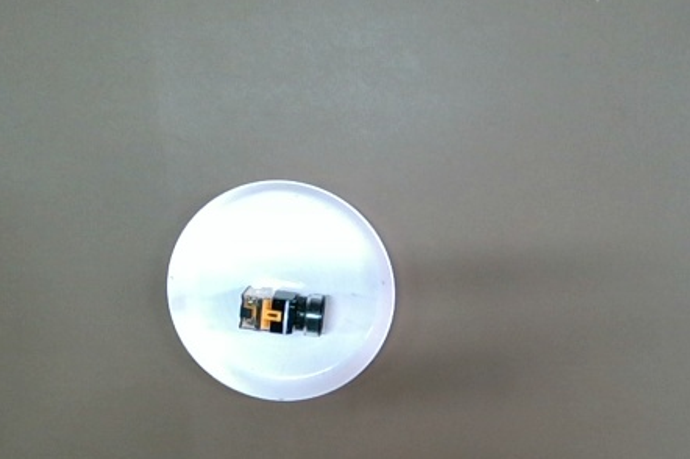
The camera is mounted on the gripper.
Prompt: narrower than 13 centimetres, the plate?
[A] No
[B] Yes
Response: [A] No

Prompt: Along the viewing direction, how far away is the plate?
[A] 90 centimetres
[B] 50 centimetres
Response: [B] 50 centimetres

